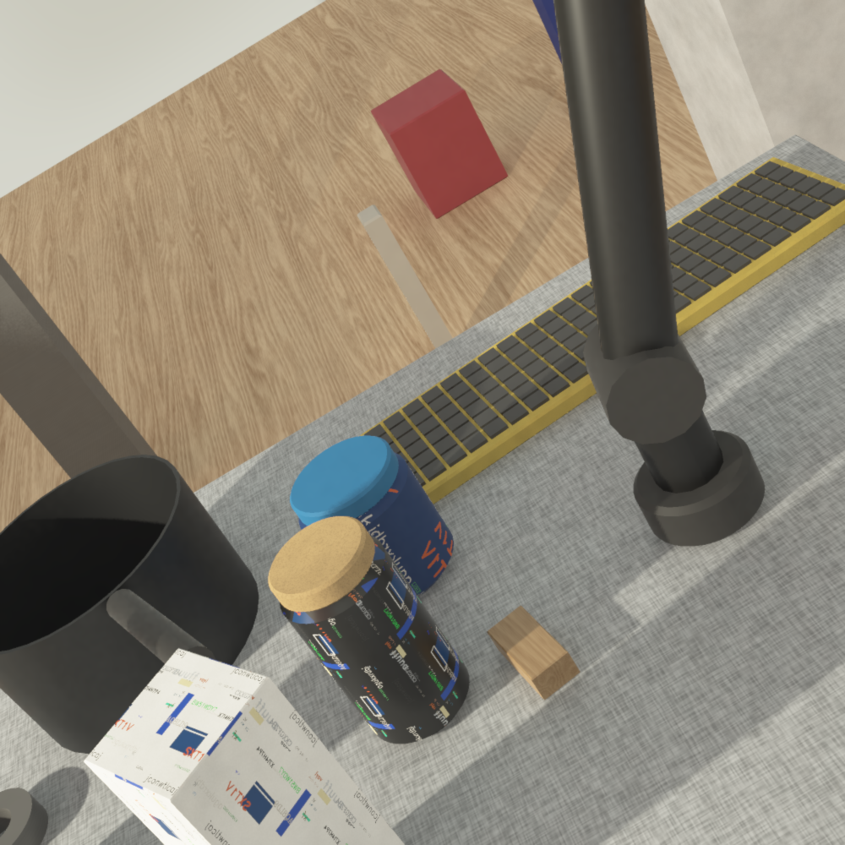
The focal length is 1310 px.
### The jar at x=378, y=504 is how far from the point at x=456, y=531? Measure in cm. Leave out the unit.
9.7

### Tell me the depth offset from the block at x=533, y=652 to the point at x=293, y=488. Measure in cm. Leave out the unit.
12.1

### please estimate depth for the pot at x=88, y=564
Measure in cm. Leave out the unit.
107.7

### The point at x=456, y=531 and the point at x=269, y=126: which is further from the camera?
point at x=269, y=126

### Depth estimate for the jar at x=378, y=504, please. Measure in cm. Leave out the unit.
87.3

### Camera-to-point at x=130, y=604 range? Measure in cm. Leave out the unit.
84.5

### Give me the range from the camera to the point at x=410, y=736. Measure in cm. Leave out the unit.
79.6

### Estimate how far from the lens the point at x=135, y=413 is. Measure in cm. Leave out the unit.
306.3

